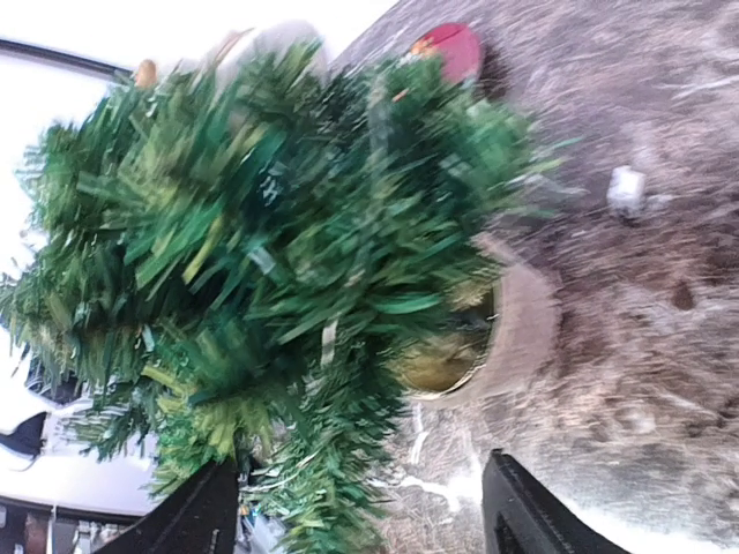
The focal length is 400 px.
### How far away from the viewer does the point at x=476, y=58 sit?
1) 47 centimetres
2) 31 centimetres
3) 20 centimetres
2) 31 centimetres

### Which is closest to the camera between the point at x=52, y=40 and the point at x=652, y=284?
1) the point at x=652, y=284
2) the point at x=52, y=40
1) the point at x=652, y=284

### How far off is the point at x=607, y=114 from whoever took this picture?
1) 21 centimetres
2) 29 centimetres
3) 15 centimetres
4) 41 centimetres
1) 21 centimetres

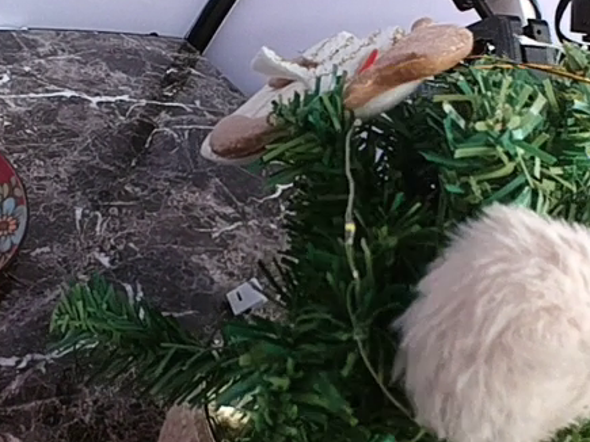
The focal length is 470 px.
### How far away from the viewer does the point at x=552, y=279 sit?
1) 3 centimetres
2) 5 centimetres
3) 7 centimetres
3) 7 centimetres

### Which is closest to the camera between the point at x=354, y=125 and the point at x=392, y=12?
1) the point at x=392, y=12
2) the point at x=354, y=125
2) the point at x=354, y=125

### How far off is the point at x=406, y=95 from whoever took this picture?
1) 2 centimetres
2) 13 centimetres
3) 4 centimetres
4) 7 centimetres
2) 13 centimetres

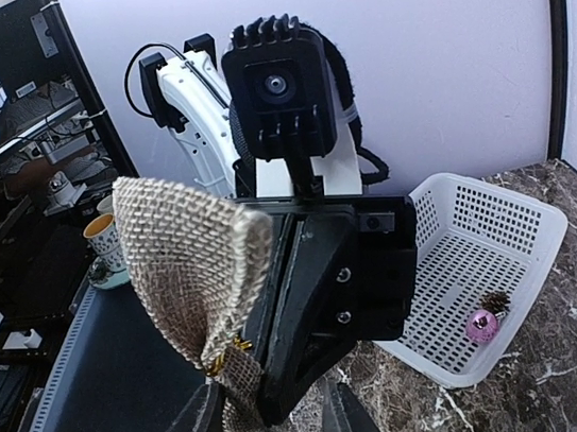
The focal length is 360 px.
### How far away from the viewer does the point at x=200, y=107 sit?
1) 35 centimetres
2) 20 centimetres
1) 35 centimetres

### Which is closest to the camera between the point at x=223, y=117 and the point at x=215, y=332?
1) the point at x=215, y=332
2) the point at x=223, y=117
1) the point at x=215, y=332

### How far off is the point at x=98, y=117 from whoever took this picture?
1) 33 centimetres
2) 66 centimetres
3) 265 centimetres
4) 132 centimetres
2) 66 centimetres

